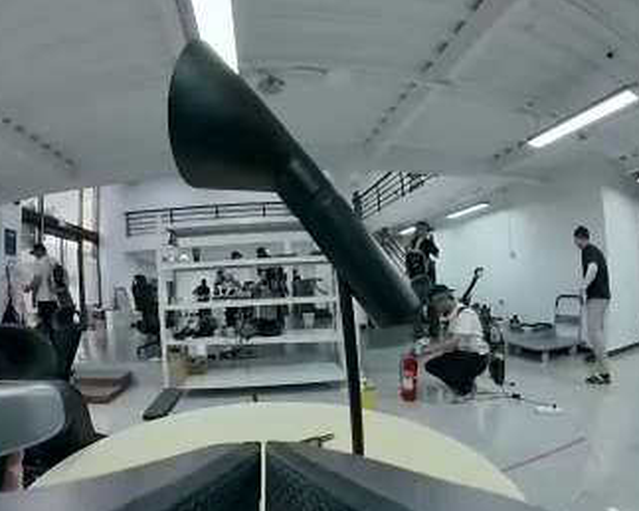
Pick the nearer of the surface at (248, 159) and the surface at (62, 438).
The surface at (248, 159) is nearer the lens.
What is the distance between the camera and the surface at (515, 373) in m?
3.36 m from the camera.
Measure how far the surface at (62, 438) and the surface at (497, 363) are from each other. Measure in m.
My estimate is 3.48 m.
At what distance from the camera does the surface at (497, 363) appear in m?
The surface at (497, 363) sits about 2.85 m away.
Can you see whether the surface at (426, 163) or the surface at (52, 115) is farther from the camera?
The surface at (426, 163).
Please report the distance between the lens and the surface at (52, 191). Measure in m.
3.11 m, roughly.
